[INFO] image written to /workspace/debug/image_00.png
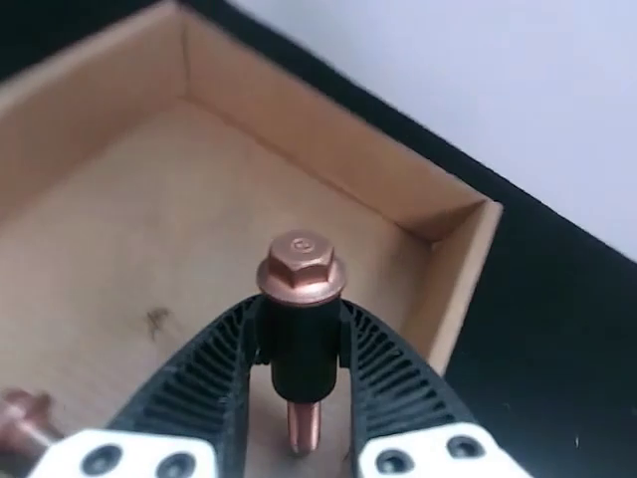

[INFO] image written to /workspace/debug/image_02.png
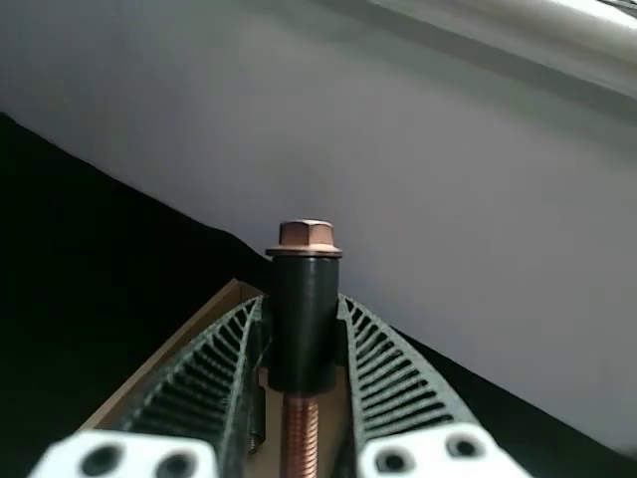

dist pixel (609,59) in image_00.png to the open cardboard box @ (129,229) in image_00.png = 22 cm
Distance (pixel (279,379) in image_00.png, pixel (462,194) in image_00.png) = 12 cm
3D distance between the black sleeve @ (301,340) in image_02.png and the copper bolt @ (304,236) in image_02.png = 3 cm
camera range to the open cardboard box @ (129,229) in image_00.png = 19 cm
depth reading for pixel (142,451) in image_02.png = 7 cm
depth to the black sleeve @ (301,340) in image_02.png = 13 cm
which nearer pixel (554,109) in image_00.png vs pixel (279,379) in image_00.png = Pixel (279,379) in image_00.png
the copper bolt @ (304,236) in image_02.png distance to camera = 13 cm
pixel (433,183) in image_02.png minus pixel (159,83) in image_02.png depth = -8 cm
